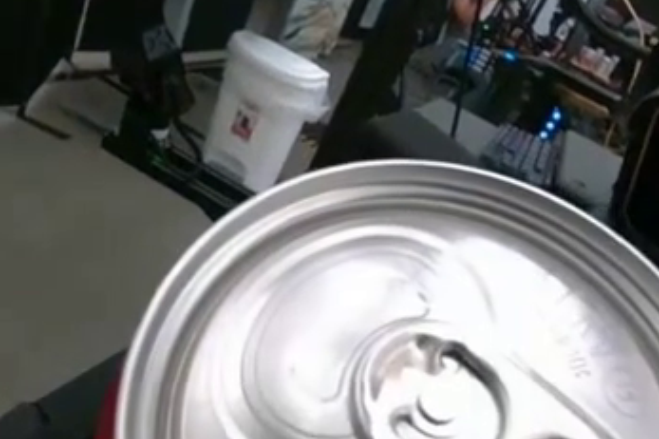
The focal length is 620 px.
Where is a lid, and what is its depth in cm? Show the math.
Location: (293, 69)
Edge pixels: (230, 38), (325, 86)
Apparent size = √((325 - 230)² + (86 - 38)²) = 106 px
True size ≈ 40.5 cm
Distance = focal length × true size / apparent size = 620 × 40.5 / 106 = 236.9 cm
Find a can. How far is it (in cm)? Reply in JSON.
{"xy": [433, 400], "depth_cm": 6.4}
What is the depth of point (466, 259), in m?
0.076
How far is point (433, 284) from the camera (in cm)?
7.3
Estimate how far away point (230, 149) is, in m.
2.487
